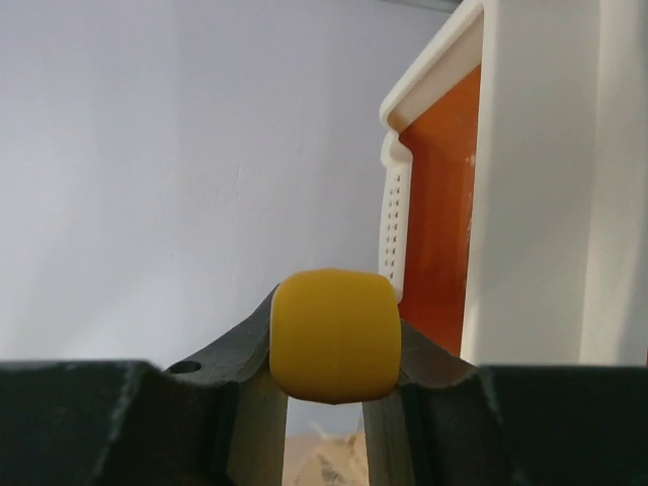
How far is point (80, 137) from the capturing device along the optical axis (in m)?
0.659

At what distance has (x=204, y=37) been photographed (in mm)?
621

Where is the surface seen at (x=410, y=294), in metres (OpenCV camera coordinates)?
(0.107, 0.063, 0.516)

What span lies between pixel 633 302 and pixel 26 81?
80.8 cm

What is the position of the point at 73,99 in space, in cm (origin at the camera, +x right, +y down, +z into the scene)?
(-41.4, -23.7, 63.6)

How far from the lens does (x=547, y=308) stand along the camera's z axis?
0.197 meters

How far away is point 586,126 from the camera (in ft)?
0.644

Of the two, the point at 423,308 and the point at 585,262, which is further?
the point at 423,308

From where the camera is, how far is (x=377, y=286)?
0.274 feet

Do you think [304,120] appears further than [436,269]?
Yes

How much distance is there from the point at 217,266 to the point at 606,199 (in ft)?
2.282

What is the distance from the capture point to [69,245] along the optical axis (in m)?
0.733

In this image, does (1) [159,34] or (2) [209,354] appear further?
(1) [159,34]

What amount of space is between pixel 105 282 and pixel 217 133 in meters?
0.373

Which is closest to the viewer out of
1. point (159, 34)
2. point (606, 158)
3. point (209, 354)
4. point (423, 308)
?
point (209, 354)

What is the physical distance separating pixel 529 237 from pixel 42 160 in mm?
767

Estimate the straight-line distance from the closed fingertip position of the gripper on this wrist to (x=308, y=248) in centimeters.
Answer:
64.1

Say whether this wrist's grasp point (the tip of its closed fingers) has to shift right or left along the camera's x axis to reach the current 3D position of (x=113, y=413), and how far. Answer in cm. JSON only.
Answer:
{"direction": "left", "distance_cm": 1.6}

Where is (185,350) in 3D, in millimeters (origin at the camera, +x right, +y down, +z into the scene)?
(-310, 229, 856)

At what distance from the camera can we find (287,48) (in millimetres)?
640

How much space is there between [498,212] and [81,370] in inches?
7.68

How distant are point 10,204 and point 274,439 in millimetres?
823

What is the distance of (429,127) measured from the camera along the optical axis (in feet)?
1.545

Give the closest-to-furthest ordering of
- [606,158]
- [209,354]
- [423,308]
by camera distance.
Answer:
[209,354]
[606,158]
[423,308]

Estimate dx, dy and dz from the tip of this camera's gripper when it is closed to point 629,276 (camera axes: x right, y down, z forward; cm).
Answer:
(13.7, -0.3, 2.7)

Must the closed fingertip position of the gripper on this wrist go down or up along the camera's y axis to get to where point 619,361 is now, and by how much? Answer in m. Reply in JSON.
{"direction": "down", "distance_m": 0.037}

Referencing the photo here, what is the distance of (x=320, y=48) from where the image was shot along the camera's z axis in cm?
64.5
